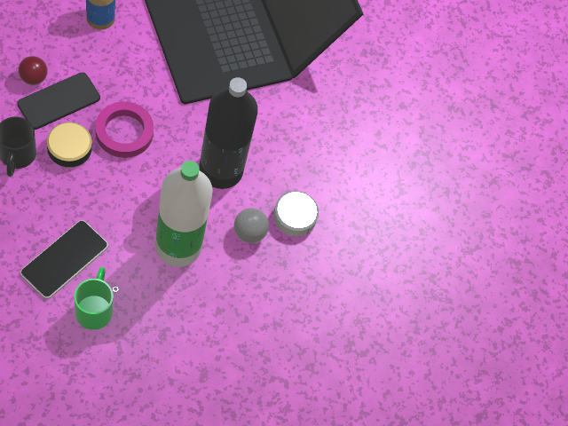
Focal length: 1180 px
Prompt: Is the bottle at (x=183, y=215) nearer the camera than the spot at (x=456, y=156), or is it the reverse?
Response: The bottle at (x=183, y=215).

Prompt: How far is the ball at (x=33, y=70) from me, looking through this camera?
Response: 2.28 meters.

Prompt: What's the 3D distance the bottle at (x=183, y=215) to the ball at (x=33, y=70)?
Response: 0.50 meters.

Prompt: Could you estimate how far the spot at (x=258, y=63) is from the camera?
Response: 2.41 meters.

